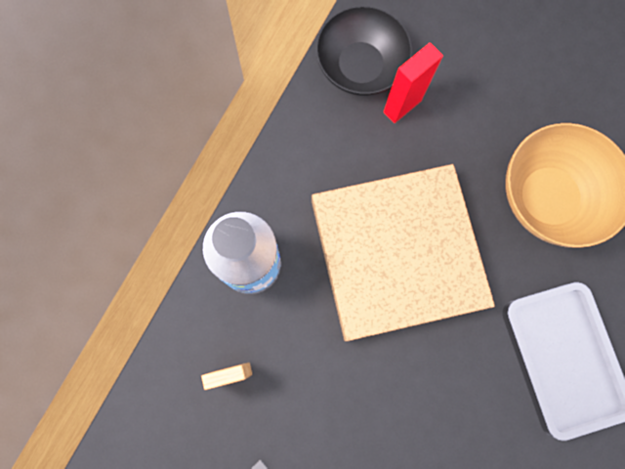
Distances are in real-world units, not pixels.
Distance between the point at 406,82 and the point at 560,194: 19.1 cm
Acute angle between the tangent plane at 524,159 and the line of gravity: 42°
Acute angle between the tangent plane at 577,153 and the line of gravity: 42°
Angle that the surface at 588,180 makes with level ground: 41°
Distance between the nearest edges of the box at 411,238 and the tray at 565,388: 1.6 cm
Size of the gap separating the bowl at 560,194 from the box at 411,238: 3.7 cm
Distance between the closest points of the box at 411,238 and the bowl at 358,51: 8.3 cm
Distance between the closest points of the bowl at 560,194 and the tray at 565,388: 3.5 cm
